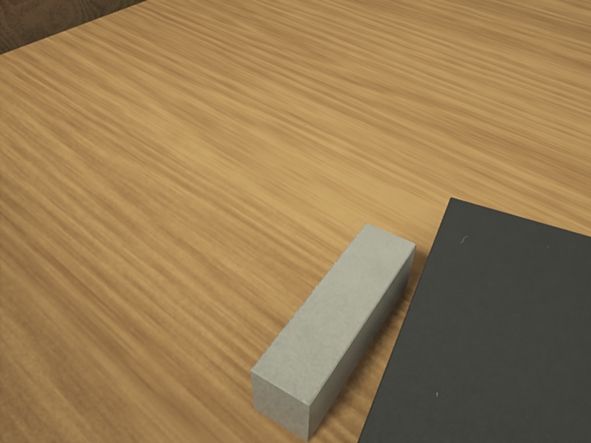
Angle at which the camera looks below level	44°
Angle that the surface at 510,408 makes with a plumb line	90°
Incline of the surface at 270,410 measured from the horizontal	90°
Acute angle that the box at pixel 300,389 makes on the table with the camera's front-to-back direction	32°
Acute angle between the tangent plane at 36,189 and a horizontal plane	0°
